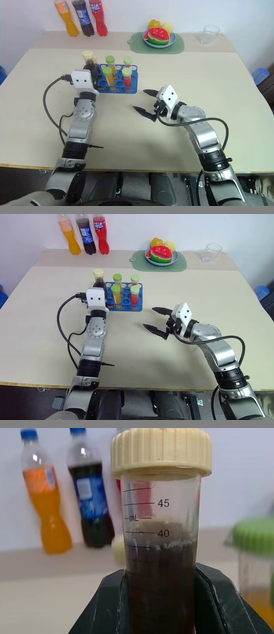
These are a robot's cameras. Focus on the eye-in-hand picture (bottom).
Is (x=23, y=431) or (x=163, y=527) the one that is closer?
(x=163, y=527)

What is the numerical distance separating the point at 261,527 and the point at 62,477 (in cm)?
48.8

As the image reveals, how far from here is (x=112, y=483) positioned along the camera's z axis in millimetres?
552

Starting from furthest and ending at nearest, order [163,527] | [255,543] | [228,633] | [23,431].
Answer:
1. [23,431]
2. [255,543]
3. [163,527]
4. [228,633]

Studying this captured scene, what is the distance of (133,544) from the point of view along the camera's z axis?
0.09 m

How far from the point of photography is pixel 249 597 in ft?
0.50

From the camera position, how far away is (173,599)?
3.23 inches

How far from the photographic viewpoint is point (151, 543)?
0.08 m

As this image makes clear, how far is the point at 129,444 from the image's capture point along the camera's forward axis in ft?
0.25

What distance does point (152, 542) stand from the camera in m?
0.08

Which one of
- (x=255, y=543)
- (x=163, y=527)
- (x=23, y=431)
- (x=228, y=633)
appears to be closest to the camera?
(x=228, y=633)

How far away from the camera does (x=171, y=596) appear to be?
8.2 cm

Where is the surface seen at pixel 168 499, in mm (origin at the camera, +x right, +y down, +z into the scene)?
(10, -9, 79)

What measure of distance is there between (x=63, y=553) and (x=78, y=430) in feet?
0.80

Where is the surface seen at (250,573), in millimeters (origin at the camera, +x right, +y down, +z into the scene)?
(64, 24, 145)

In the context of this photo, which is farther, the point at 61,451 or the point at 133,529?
the point at 61,451

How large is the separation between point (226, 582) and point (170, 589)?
0.056 feet

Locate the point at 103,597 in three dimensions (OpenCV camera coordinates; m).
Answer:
(-0.010, 0.019, 0.073)

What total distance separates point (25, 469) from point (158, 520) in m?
0.50

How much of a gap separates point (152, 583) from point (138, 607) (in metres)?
0.01

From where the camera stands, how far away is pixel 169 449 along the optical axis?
73mm

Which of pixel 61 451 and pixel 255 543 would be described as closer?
pixel 255 543

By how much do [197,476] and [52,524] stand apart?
0.50 m
